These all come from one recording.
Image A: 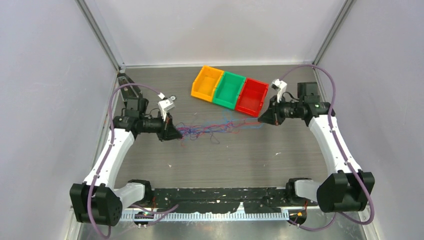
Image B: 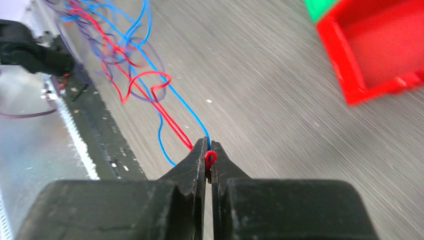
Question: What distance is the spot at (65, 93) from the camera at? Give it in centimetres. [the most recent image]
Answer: 54.2 cm

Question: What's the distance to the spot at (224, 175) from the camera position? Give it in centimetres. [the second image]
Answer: 8.7 cm

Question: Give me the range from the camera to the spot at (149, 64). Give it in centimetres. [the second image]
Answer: 44.3 cm

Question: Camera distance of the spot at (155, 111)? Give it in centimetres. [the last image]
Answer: 42.4 cm

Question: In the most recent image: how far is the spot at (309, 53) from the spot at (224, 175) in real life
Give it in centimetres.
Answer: 29.5 cm

